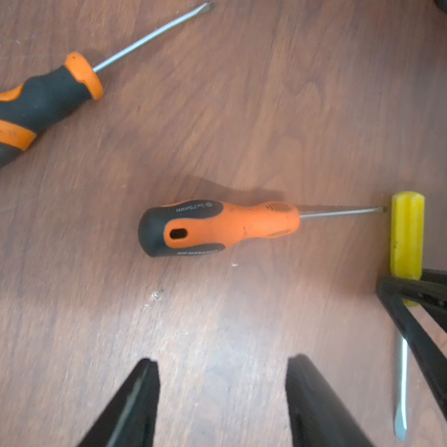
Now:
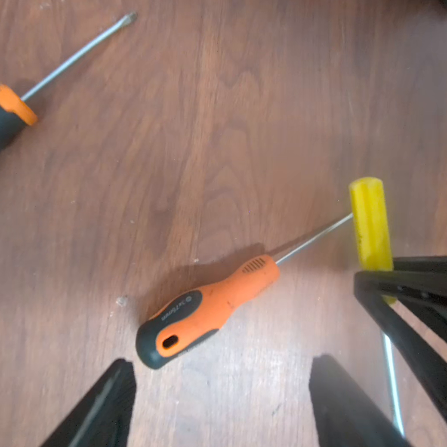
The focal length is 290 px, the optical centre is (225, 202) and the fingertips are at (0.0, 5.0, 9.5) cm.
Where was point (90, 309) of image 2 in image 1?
[125, 298]
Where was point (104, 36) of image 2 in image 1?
[180, 20]
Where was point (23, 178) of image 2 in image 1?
[77, 153]
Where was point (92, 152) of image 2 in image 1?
[150, 137]
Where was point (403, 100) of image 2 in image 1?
out of view
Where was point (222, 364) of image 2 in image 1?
[244, 372]
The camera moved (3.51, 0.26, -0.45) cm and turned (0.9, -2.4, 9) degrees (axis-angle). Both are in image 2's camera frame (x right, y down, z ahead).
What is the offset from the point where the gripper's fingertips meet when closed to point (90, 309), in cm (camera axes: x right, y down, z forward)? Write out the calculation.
Same point in image 1: (125, 298)
Lens distortion: small
Without the rotation = (125, 298) rotated by (-0.9, 2.4, -9) degrees = (154, 315)
Parallax in x = 154 - 90 = 64 px
Pixels from centre = 154 - 225 = -71 px
Depth = (focal length * move right - pixels from centre * move ahead) / parallax = (290 * 3.51 - (-71) * (-0.45)) / 64 = (1017.9 - 31.95) / 64 = 985.95 / 64 = 15.4 cm
Right of the camera: about -7.1 cm
Down from the camera: about 5.3 cm
Offset = (right, down, depth) - fingertips = (-7.1, 5.3, 15.4) - (0.0, 5.0, 9.5) = (-7.1, 0.3, 5.9) cm
Between the fingers? no
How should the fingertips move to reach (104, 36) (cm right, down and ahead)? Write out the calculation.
Same point in image 1: (180, 20)
Lens distortion: small
Without the rotation = (180, 20) rotated by (-0.9, 2.4, -9) degrees = (166, 36)
Parallax in x = 166 - 104 = 62 px
Pixels from centre = 166 - 225 = -59 px
Depth = (focal length * move right - pixels from centre * move ahead) / parallax = (290 * 3.51 - (-59) * (-0.45)) / 62 = (1017.9 - 26.55) / 62 = 991.35 / 62 = 16.0 cm
Right of the camera: about -6.7 cm
Down from the camera: about -8.6 cm
Offset = (right, down, depth) - fingertips = (-6.7, -8.6, 16.0) - (0.0, 5.0, 9.5) = (-6.7, -13.6, 6.5) cm
Between the fingers? no
